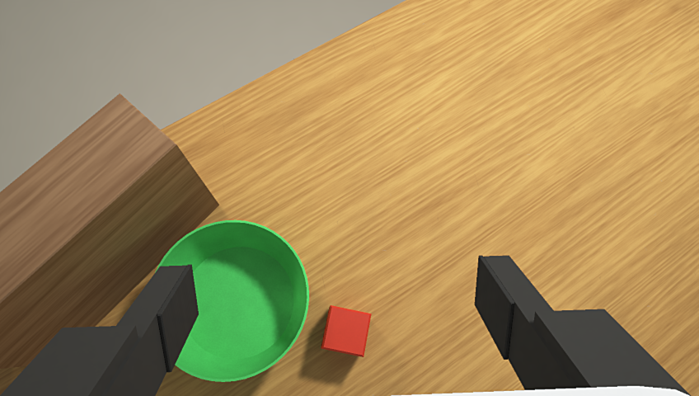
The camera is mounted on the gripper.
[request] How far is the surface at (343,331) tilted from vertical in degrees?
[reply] 90°
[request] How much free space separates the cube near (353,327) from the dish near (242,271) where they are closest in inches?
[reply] 0.7 inches
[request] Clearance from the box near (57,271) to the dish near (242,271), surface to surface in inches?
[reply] 0.5 inches
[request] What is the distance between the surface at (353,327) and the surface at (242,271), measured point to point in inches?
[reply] 3.8 inches
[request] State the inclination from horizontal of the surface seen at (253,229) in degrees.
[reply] 81°
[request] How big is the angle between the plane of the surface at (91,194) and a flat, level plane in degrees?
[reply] 0°
